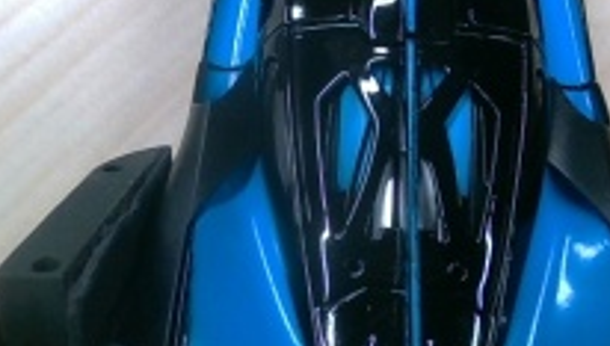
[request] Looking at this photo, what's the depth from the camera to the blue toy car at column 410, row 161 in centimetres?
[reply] 7.8
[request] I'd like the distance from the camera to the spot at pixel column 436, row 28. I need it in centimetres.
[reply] 8.1
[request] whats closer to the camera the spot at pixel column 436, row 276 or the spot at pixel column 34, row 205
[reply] spot at pixel column 436, row 276
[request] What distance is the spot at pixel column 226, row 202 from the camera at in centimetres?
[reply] 8.2
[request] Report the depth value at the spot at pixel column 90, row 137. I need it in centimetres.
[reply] 15.1
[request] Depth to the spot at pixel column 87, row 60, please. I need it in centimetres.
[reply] 15.9
